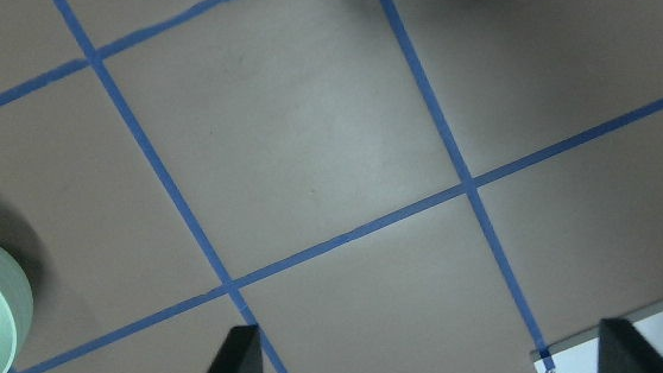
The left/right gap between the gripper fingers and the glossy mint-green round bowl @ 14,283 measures 32.0 cm to the left.
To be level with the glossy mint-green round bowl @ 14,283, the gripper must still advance 28.3 cm.
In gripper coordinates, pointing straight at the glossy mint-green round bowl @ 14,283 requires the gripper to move down.
